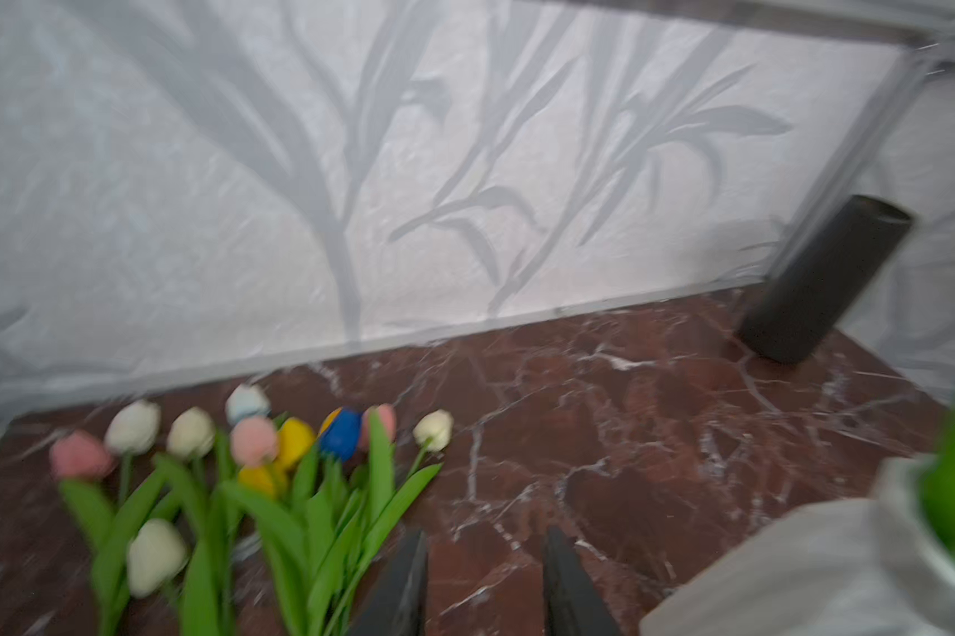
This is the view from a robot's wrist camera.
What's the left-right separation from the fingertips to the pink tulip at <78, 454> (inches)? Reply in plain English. Probably 14.0 inches left.
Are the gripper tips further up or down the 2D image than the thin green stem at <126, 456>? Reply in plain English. The gripper tips are further down in the 2D image.
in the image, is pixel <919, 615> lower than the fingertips Yes.
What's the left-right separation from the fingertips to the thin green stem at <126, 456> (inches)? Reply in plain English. Probably 13.1 inches left.
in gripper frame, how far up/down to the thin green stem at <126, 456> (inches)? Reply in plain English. Shift 6.6 inches down.
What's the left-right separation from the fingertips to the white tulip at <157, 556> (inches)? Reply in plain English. Probably 9.7 inches left.
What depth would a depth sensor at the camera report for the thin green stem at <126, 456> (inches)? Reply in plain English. It's roughly 13.9 inches from the lens.
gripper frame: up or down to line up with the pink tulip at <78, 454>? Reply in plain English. Move down.
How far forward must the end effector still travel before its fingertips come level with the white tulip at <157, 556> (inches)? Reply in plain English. 4.9 inches along the approach axis.
